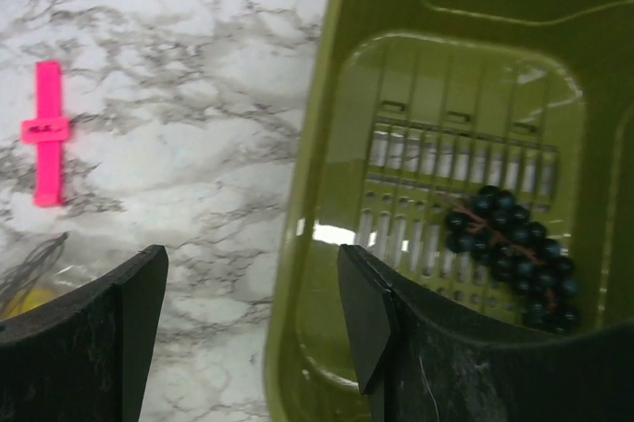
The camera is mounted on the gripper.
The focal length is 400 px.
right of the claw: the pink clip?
no
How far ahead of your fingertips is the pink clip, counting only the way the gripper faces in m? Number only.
0.244
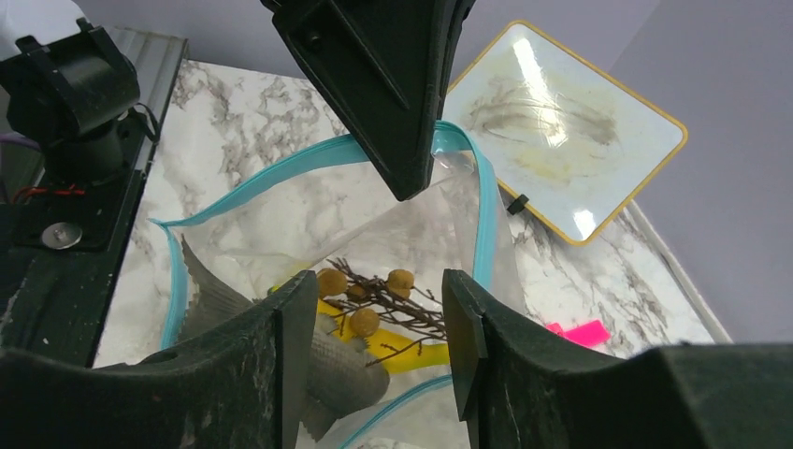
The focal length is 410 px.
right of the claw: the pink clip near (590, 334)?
yes
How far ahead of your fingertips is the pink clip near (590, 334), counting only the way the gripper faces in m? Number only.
0.121
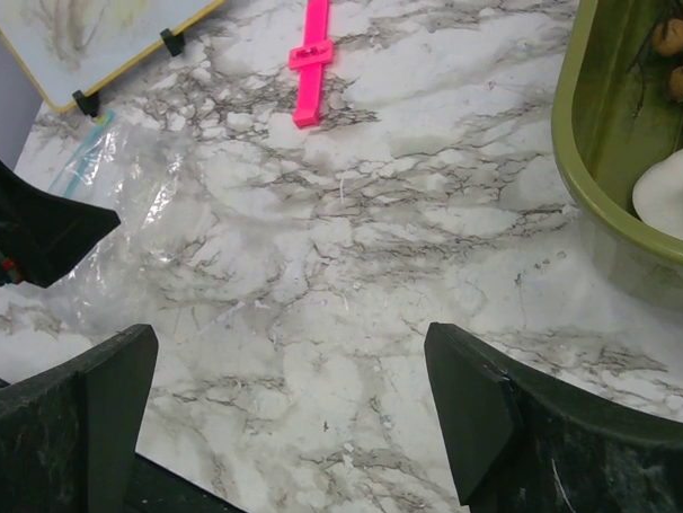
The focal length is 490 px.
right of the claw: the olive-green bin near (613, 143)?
yes
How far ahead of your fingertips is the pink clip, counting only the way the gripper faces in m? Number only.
0.418
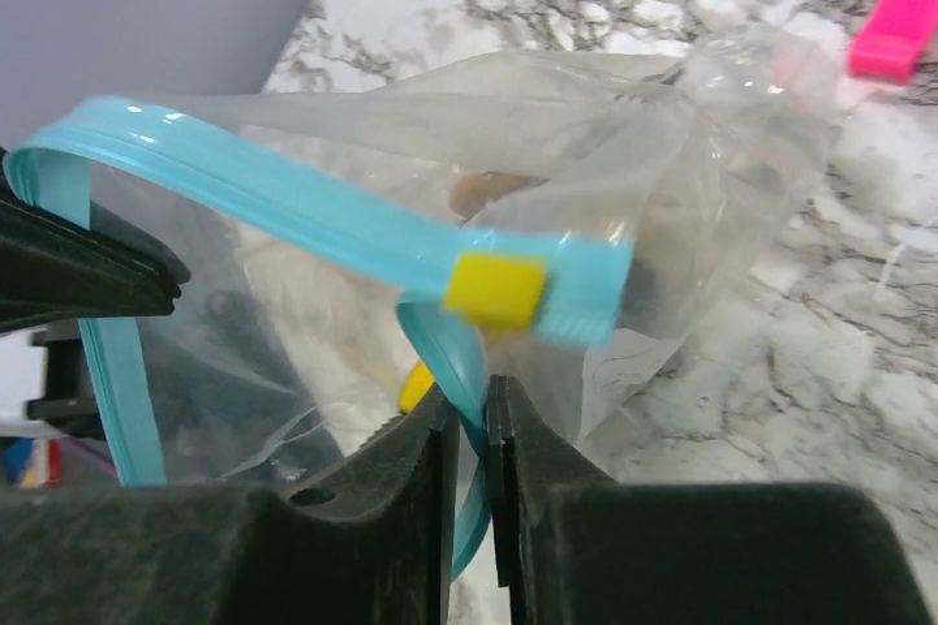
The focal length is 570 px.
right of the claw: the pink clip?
yes
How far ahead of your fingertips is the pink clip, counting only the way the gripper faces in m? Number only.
0.152
